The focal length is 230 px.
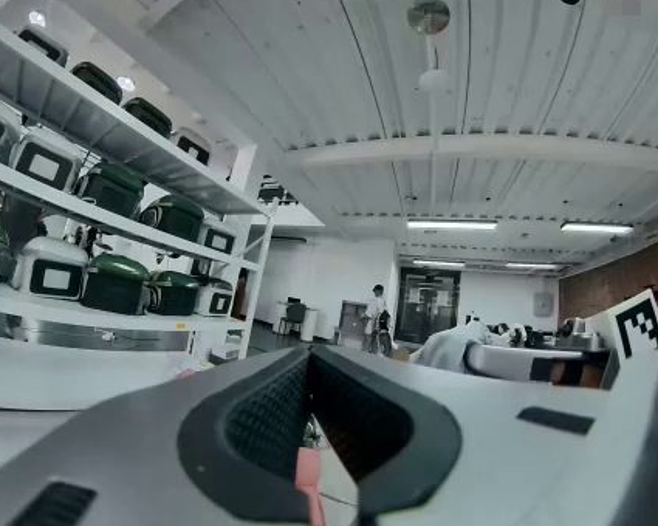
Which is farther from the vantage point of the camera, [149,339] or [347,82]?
[149,339]

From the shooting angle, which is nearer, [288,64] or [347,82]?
[288,64]

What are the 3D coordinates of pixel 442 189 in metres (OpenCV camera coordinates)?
(1.514, -0.932, 2.861)

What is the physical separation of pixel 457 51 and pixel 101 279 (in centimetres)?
239.8

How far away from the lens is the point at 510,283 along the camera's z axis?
17.138 feet

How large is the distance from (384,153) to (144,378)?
99.79 inches

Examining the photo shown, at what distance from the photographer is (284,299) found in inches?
208.69

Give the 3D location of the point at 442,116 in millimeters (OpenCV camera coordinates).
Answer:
(1019, -1231, 1700)

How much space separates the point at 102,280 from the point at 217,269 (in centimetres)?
108.3

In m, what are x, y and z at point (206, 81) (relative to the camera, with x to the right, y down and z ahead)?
(-0.987, -1.473, 1.393)

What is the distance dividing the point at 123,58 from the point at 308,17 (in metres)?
4.39

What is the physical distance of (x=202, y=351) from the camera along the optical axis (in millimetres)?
1738

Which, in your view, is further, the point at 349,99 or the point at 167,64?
the point at 349,99

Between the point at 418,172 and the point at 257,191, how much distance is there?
188.2cm

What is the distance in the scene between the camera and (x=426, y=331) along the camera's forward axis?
5.80 metres

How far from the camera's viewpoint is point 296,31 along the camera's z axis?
107.7 centimetres

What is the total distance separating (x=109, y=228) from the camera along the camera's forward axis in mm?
1019

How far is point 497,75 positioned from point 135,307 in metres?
2.65

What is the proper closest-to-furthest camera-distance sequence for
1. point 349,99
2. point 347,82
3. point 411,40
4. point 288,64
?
point 411,40
point 288,64
point 347,82
point 349,99

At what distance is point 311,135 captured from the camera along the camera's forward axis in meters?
2.20

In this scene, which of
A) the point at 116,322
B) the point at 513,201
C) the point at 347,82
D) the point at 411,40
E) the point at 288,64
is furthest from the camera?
the point at 513,201

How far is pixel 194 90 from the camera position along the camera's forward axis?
1.34 metres

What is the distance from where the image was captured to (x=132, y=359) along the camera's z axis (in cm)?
119.2
